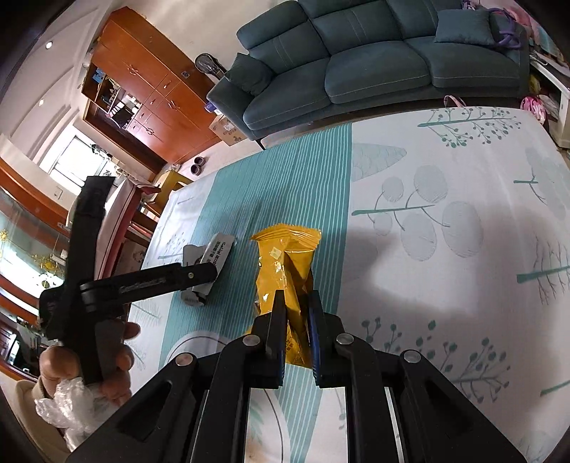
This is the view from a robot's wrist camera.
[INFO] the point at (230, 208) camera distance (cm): 25.7
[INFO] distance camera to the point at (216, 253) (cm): 22.6
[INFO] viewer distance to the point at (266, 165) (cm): 25.6
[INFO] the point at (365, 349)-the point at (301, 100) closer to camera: point at (365, 349)
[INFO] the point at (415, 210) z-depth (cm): 14.0
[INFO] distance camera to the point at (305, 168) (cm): 21.7
